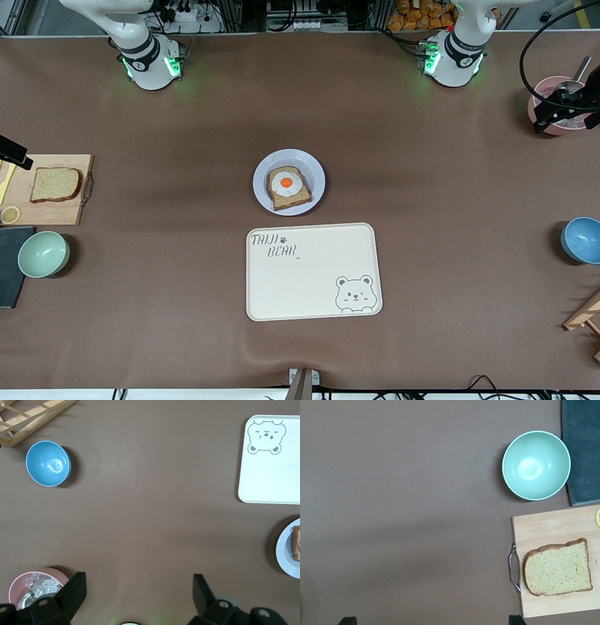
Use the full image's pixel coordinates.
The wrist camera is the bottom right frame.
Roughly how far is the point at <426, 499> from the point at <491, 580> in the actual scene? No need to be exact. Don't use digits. Twenty-four centimetres.
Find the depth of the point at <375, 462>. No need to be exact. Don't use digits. Fifty-six centimetres.
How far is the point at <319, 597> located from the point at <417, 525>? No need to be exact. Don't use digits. Thirty centimetres.
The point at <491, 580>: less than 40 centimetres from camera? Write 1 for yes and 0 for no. 0
